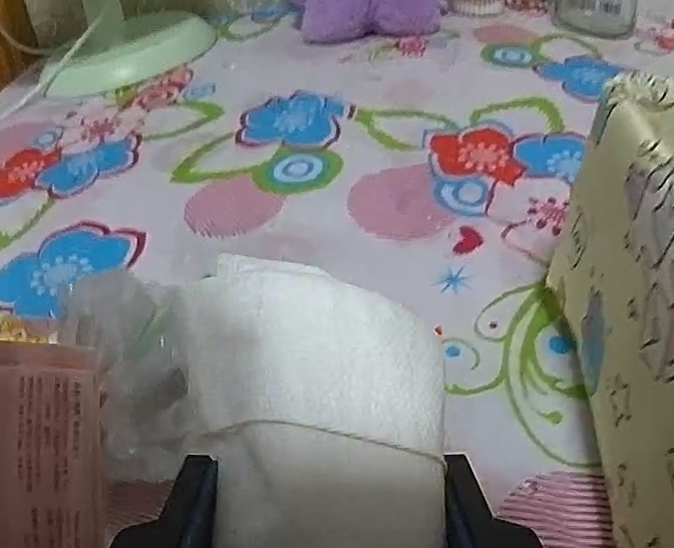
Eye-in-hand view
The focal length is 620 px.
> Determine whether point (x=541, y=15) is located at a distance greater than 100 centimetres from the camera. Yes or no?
No.
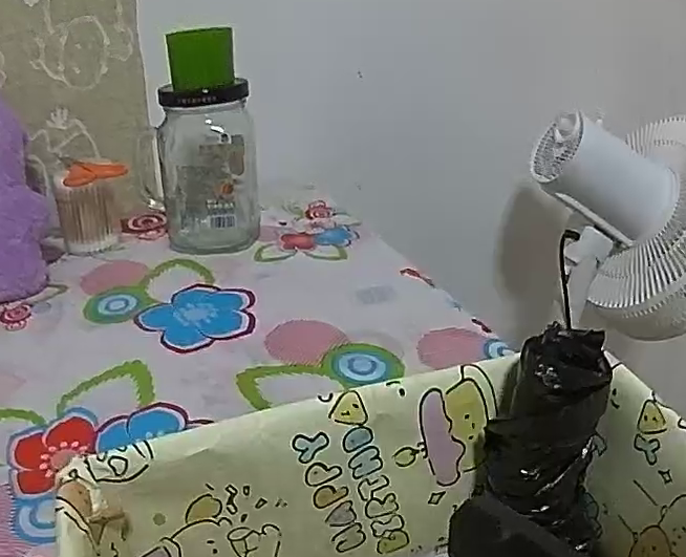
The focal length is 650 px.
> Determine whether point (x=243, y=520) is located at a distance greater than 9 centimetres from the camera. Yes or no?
Yes.
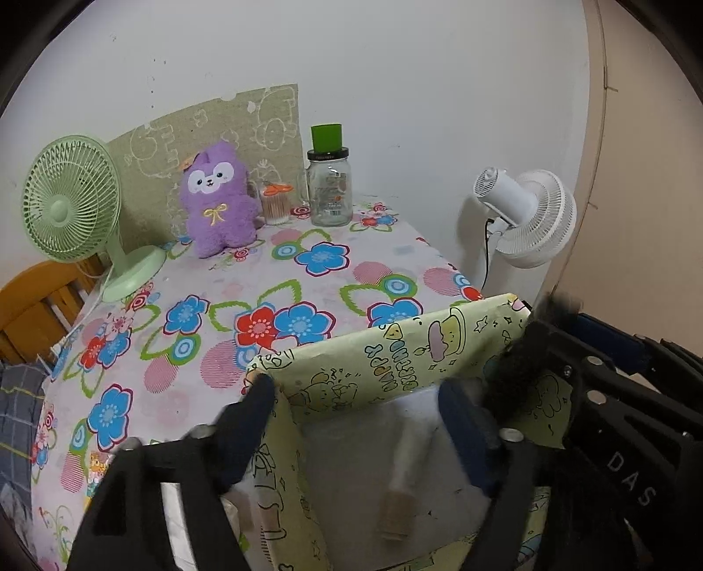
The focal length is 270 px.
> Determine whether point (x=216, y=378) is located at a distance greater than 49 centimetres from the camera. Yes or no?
No.
